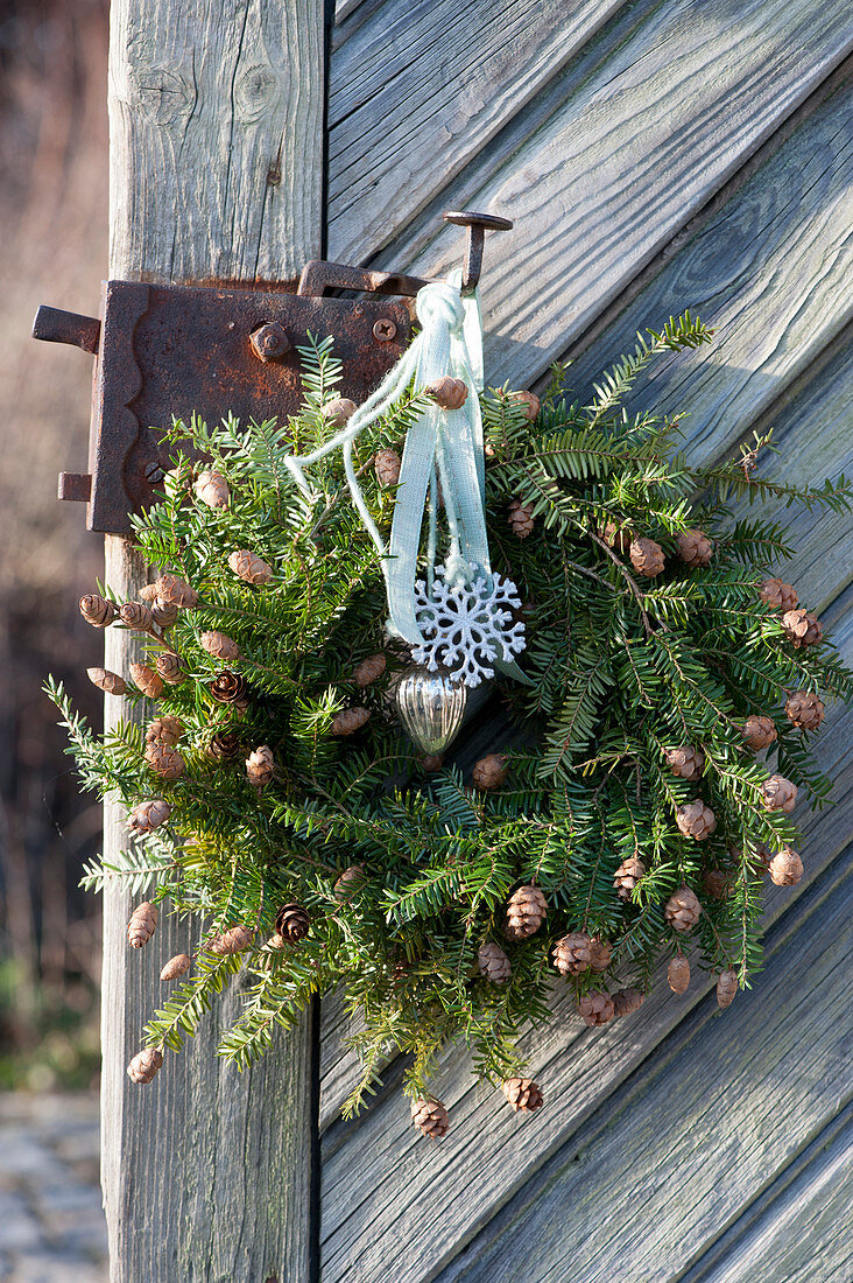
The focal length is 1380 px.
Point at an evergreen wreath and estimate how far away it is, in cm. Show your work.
Pixel: (407, 826)
Edge pixels: (86, 871), (811, 615)
Span in the image = sqrt((811 - 86)^2 + (871 - 615)^2) = 769 px
True span: about 34.5 cm
Distance from the camera = focal length * true span / span in the image = 1380 * 34.5 / 769 = 61.9 cm
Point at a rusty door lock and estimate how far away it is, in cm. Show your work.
Pixel: (220, 359)
Edge pixels: (60, 475), (509, 225)
Span in the image = sqrt((509 - 60)^2 + (475 - 225)^2) = 514 px
True span: about 24.7 cm
Distance from the camera = focal length * true span / span in the image = 1380 * 24.7 / 514 = 66.3 cm
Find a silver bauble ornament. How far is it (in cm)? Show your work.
Pixel: (430, 707)
Edge pixels: (421, 667), (442, 752)
Span in the image = sqrt((442 - 421)^2 + (752 - 667)^2) = 88 px
True span: about 3.8 cm
Distance from the camera = focal length * true span / span in the image = 1380 * 3.8 / 88 = 59.6 cm
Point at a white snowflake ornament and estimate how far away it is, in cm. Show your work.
Pixel: (467, 625)
Edge pixels: (416, 615), (523, 637)
Span in the image = sqrt((523 - 416)^2 + (637 - 615)^2) = 109 px
True span: about 4.8 cm
Distance from the camera = focal length * true span / span in the image = 1380 * 4.8 / 109 = 60.8 cm
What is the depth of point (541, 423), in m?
0.65
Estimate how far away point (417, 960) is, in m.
0.63
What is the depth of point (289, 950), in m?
0.62
